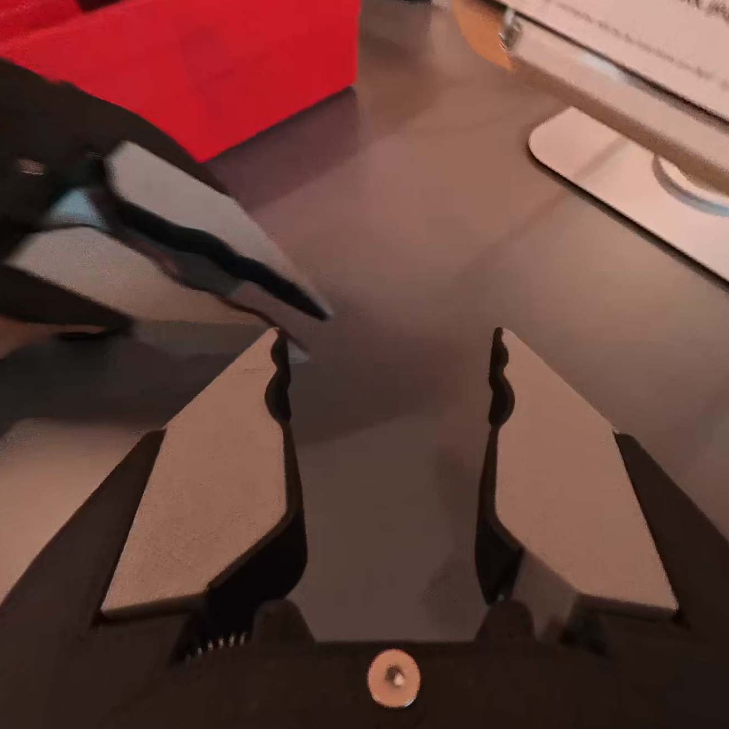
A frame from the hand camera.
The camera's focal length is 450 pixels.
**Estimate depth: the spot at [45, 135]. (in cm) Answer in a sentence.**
The camera sees the spot at [45, 135] at a depth of 16.7 cm.

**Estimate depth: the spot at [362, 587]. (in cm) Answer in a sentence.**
Measured from the camera, the spot at [362, 587] is 18.4 cm away.

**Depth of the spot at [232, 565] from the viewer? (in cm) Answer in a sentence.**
The spot at [232, 565] has a depth from the camera of 6.6 cm.

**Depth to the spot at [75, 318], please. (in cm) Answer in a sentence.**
From the lens, the spot at [75, 318] is about 15.4 cm away.

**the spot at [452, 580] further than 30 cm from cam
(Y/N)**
N

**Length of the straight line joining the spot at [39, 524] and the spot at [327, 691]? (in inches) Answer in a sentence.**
The distance separating the spot at [39, 524] and the spot at [327, 691] is roughly 8.6 in.

